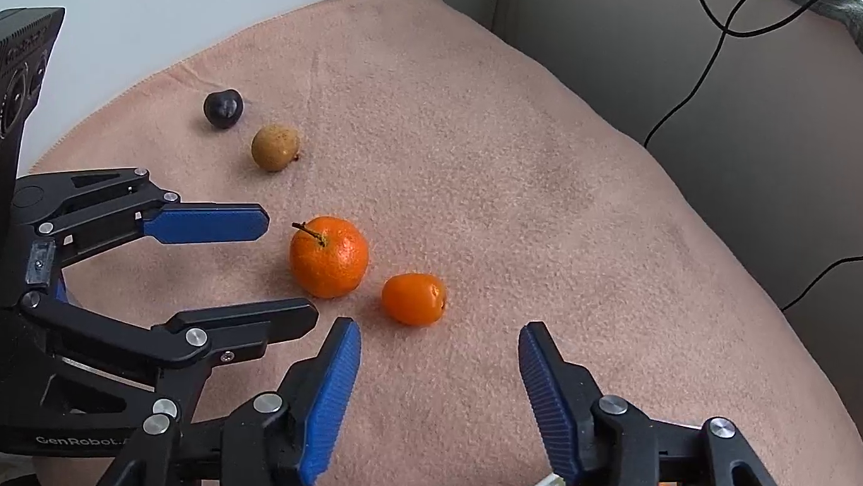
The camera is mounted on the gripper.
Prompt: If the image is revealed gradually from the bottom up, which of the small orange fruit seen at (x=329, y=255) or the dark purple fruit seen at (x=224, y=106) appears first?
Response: the small orange fruit

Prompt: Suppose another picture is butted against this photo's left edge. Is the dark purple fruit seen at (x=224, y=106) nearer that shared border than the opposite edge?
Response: yes

